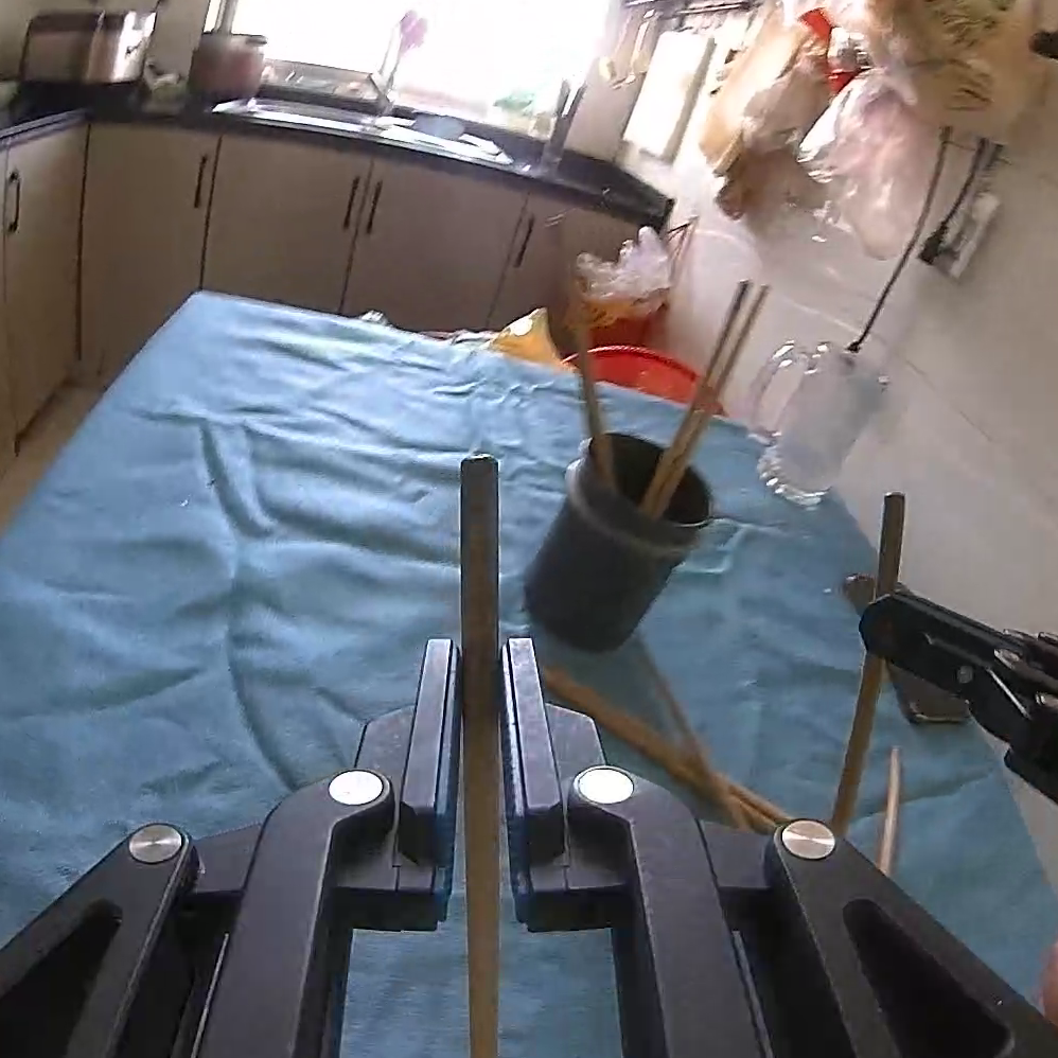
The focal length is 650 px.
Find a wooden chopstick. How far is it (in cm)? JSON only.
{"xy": [764, 814], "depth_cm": 29.5}
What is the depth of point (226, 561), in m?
0.336
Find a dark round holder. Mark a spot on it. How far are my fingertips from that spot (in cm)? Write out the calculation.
Where the fingertips would meet: pixel (480, 659), depth ≈ 13.1 cm
Dark round holder: pixel (605, 556), depth ≈ 33.0 cm
Ahead = object depth − fingertip depth = 33.0 − 13.1 = 19.9 cm
Right of the fingertips ≈ 6.4 cm
Down from the fingertips ≈ -0.1 cm
Distance = √(ahead² + right² + down²) = √(19.9² + 6.4² + (-0.1)²) = 20.9 cm
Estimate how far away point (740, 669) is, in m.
0.386
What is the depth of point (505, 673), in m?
0.113
